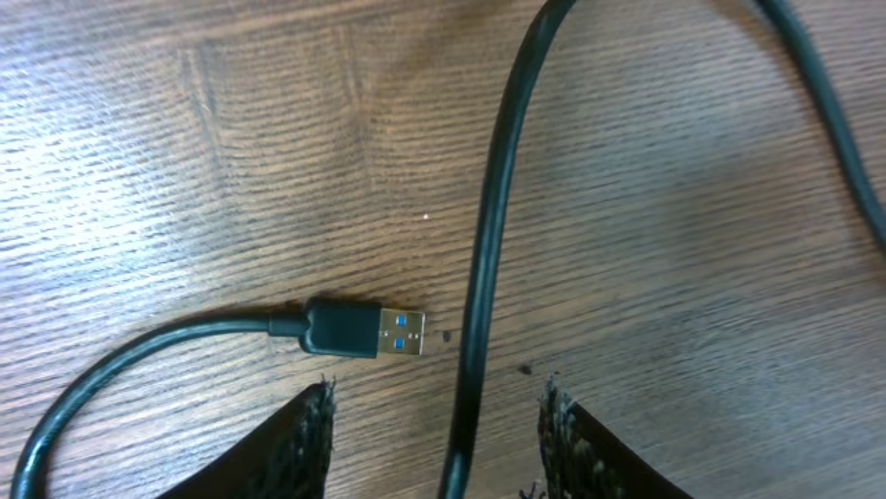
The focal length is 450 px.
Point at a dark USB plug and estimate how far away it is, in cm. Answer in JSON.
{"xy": [357, 330], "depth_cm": 12.2}
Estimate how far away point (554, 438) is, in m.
0.09
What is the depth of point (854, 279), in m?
0.16
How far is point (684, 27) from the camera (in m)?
0.13
